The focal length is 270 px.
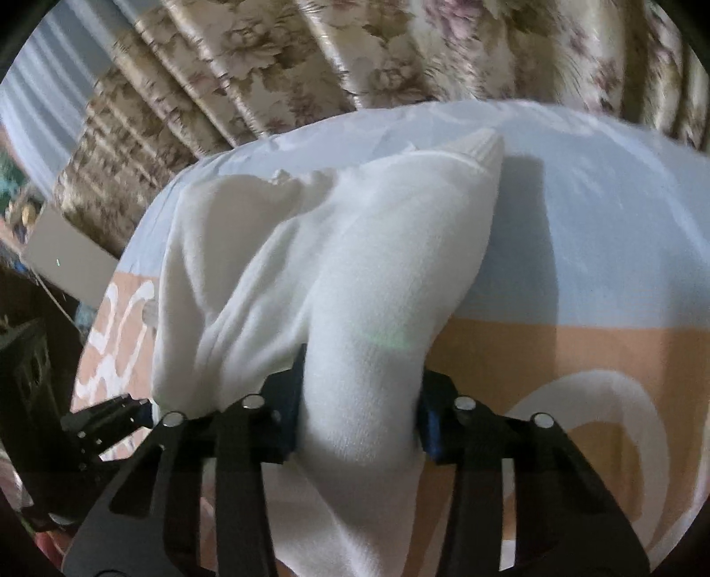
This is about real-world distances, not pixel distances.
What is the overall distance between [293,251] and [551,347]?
15.4 centimetres

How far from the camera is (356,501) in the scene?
2.87 inches

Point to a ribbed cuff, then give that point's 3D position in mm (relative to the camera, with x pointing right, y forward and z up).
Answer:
[484, 147], at (84, 148, 89)

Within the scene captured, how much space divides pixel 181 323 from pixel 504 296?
18.9 centimetres

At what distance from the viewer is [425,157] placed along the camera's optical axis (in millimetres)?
146

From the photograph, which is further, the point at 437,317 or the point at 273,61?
the point at 273,61

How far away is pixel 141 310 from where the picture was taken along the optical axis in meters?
0.271

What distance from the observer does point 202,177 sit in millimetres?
361

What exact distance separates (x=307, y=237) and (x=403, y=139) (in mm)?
153

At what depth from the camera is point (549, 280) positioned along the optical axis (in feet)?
0.430

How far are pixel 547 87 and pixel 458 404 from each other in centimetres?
53.6

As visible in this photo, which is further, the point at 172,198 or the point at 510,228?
the point at 172,198

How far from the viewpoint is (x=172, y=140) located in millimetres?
632

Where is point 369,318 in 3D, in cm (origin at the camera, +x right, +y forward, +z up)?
(0.5, 9.7, -1.2)

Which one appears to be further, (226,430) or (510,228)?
(510,228)

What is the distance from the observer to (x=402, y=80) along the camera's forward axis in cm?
41.2

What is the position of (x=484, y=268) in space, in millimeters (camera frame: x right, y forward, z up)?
(77, 151, 9)

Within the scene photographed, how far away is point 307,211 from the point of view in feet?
0.569
